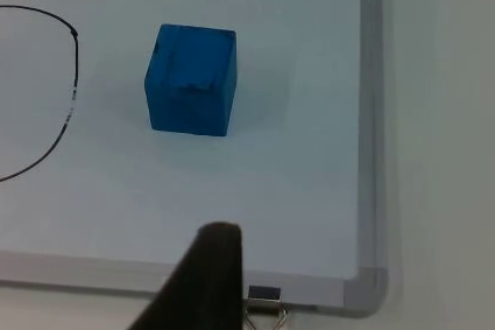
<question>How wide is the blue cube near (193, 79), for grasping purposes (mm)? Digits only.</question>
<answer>58</answer>
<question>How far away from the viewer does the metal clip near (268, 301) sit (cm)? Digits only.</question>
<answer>38.4</answer>
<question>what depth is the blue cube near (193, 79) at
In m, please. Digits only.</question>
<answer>0.425</answer>
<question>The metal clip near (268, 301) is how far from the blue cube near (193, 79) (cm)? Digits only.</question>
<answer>13.4</answer>
